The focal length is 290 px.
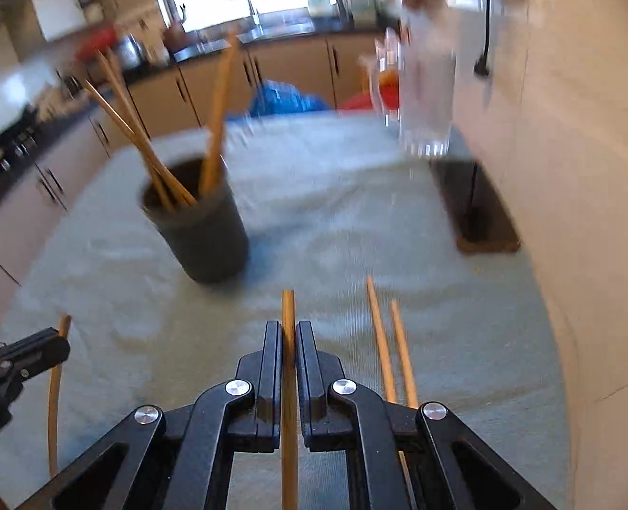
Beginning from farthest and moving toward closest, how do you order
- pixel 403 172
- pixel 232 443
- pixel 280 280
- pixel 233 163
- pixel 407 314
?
1. pixel 233 163
2. pixel 403 172
3. pixel 280 280
4. pixel 407 314
5. pixel 232 443

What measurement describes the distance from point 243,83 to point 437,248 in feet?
4.391

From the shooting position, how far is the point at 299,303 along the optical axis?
0.254 metres

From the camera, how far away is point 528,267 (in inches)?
9.78

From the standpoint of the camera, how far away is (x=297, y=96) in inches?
30.14

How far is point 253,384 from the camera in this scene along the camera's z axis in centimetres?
8.1

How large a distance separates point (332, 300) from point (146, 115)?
1650mm

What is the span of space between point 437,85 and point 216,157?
0.303 m

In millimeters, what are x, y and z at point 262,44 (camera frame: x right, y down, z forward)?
(-212, -973, 1075)

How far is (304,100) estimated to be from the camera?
72.1 cm

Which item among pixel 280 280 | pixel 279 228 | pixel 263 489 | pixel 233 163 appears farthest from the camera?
pixel 233 163

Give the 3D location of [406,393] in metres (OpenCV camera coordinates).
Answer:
(0.071, 0.102, 0.193)

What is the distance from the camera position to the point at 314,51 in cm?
110.2

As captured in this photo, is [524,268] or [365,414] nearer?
[365,414]

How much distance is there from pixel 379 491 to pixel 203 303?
24.8cm

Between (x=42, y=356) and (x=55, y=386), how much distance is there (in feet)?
0.116

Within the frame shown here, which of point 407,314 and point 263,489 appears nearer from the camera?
point 263,489

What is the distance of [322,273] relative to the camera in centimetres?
27.3

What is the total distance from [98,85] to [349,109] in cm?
143.1

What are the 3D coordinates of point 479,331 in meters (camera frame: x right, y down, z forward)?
(0.143, 0.065, 0.217)

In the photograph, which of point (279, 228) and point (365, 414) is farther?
point (279, 228)

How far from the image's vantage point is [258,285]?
0.889 ft

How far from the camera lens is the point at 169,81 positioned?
118.2cm
